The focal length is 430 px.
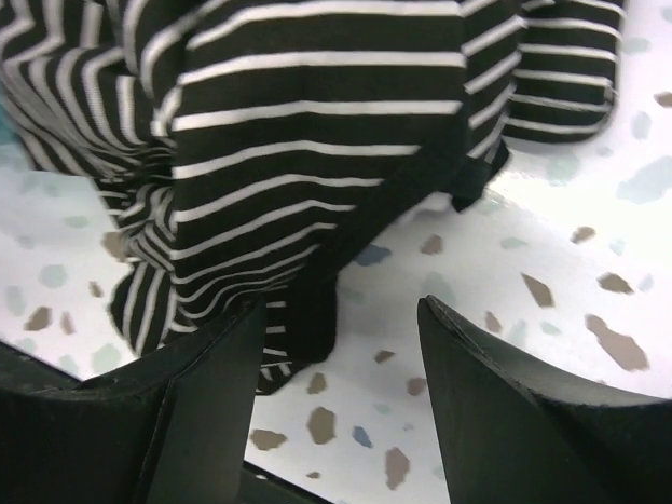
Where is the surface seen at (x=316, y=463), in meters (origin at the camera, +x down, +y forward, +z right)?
(0.106, 0.211, -0.010)

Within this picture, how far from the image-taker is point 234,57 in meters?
0.093

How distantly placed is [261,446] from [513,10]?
8.46 inches

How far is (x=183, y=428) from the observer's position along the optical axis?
0.244 ft

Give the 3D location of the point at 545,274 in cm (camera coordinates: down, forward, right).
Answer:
(1.0, 18.6, 9.3)

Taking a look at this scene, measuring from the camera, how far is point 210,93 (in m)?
0.094

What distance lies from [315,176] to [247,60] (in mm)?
30

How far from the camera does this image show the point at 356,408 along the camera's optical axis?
20.6 centimetres

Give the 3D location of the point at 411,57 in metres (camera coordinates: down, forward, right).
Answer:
(-0.044, 0.096, 0.017)

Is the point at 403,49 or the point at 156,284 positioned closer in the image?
the point at 403,49

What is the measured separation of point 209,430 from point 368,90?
8.2 cm

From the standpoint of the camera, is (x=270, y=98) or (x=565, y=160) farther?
(x=565, y=160)

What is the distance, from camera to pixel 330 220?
117 millimetres

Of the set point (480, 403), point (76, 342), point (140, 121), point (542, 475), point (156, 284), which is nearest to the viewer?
point (542, 475)

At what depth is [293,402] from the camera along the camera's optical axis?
8.42 inches

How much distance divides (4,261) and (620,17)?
341 millimetres

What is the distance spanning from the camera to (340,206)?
0.114 meters

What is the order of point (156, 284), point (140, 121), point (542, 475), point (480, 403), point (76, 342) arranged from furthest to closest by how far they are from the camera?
point (76, 342), point (156, 284), point (140, 121), point (480, 403), point (542, 475)

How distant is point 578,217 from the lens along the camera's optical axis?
0.183 m

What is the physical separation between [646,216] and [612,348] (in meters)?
0.058

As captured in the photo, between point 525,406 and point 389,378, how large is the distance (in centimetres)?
14.7

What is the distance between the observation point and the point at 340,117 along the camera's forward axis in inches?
3.93
